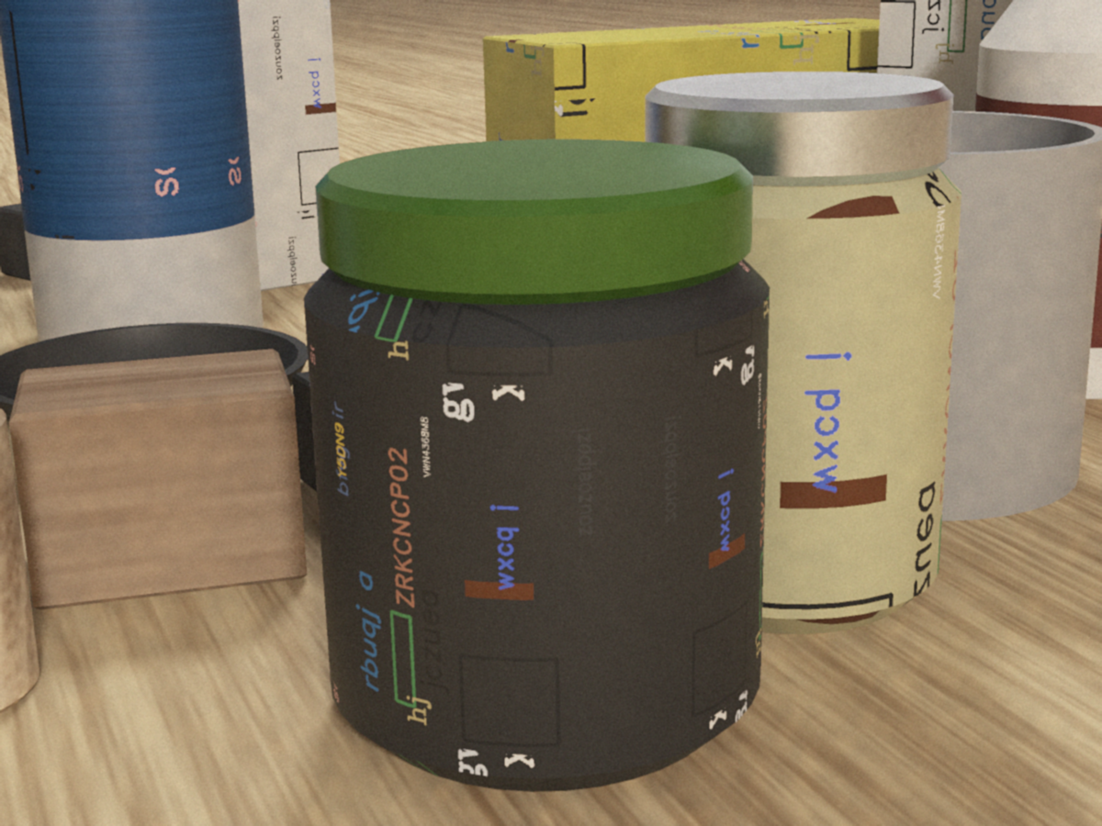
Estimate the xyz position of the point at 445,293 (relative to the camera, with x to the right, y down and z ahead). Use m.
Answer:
(-0.015, -0.017, 0.219)

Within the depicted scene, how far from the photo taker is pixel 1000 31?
43.5 centimetres

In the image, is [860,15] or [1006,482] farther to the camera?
[860,15]

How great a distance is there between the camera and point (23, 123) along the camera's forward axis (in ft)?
1.591

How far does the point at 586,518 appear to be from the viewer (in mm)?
224

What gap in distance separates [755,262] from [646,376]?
0.058 meters

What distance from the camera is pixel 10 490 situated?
26.9 cm

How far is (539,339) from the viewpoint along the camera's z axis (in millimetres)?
216

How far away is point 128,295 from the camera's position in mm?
491

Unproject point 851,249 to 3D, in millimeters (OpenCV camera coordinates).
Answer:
(52, -29, 268)

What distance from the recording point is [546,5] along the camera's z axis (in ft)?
9.375

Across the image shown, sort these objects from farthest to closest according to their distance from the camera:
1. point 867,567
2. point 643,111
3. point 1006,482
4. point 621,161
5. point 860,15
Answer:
point 860,15 → point 643,111 → point 1006,482 → point 867,567 → point 621,161

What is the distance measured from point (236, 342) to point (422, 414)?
0.245m

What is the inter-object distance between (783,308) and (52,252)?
0.301 meters

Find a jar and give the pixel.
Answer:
[540, 454]

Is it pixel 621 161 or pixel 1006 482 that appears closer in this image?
pixel 621 161

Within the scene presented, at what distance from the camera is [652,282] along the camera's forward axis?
22.0 centimetres

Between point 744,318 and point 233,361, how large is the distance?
0.144 metres
